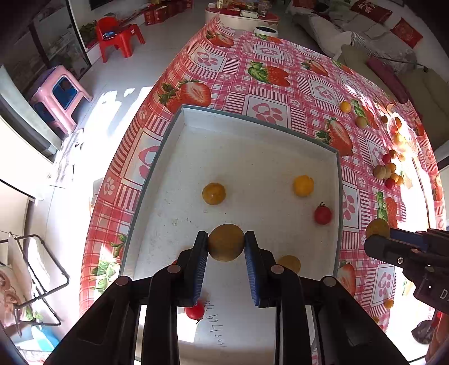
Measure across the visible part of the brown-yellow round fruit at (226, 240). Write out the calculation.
Real span ≈ 2.5 cm
Opposite edges: (226, 223), (226, 261)
Span in pixels = 261 - 223 = 38 px
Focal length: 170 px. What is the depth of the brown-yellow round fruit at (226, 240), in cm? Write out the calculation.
Depth = focal length × real span / span in pixels = 170 × 2.5 / 38 = 11.2 cm
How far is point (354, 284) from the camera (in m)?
0.166
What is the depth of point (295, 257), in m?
0.156
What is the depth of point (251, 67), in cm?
27.6
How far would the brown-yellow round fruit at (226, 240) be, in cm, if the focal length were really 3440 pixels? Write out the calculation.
Depth = focal length × real span / span in pixels = 3440 × 2.5 / 38 = 226.3 cm
